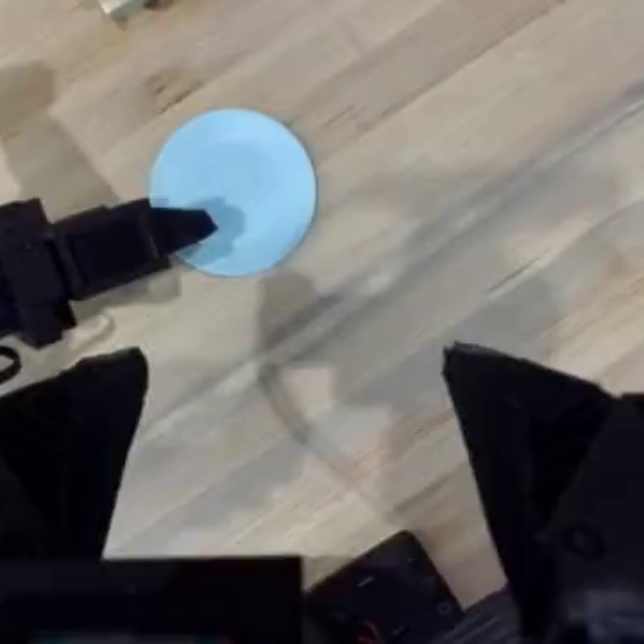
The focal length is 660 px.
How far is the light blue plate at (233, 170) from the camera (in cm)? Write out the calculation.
Real size ≈ 11.5 cm
Edge pixels: (197, 117), (275, 264)
Size in pixels = √((275 - 197)² + (264 - 117)²) = 166 px
Distance = focal length × real size / size in pixels = 660 × 11.5 / 166 = 45.7 cm
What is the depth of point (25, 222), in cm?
29.4
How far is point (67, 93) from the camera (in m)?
0.46
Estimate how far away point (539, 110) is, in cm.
44.9
